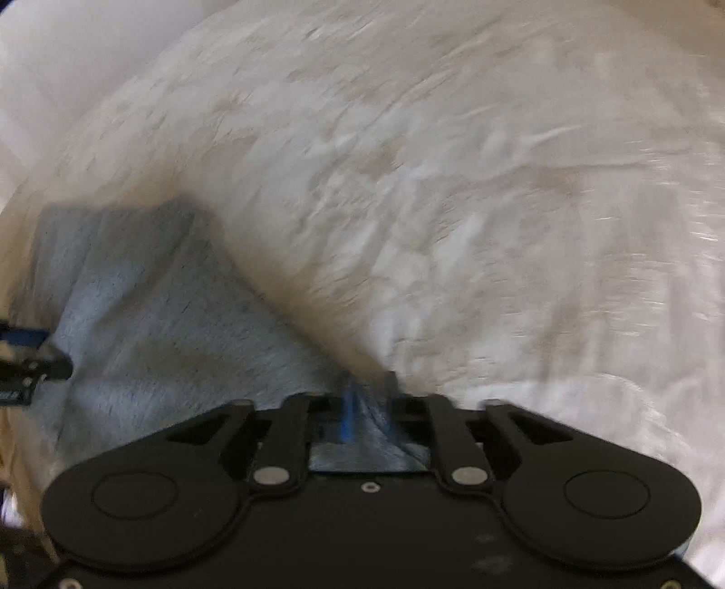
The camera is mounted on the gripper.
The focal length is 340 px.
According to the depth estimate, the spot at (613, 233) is 14.8 centimeters from the camera.
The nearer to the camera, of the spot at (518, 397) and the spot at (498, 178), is the spot at (518, 397).
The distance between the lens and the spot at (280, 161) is 21.9 centimeters.
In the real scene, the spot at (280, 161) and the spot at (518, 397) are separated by 21.0 centimeters, point to point.
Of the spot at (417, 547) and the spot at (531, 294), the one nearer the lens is the spot at (417, 547).
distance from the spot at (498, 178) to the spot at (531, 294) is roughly 7.5 centimeters
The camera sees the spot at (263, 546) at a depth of 4.0 centimeters.
